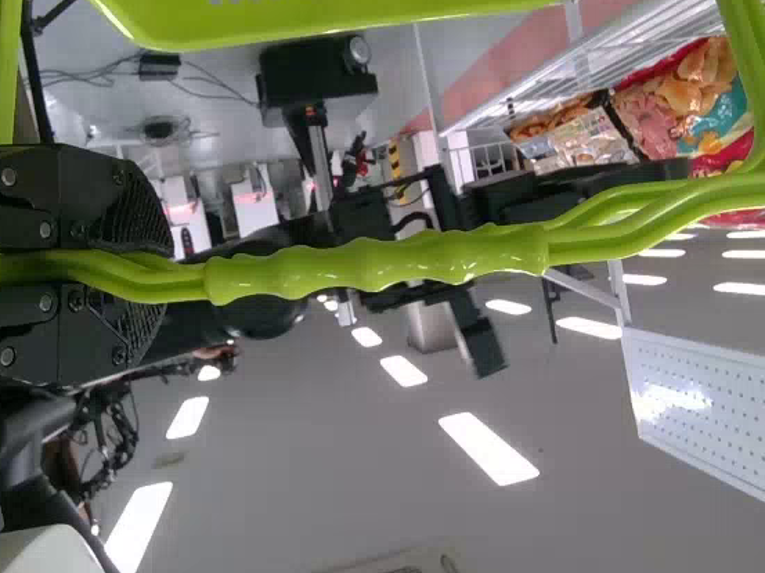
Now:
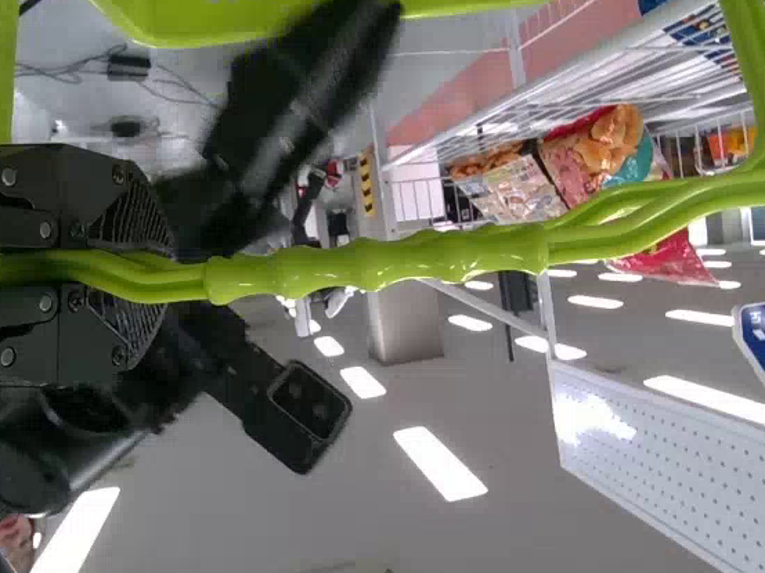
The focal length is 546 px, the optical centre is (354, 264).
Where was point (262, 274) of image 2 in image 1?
moved
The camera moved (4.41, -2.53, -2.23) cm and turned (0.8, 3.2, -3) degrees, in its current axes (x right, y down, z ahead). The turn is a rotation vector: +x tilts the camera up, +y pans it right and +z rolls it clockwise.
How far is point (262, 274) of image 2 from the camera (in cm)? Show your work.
Match in image 1: it moved, so can't triangulate
Depth by eye ≈ 13.8 cm
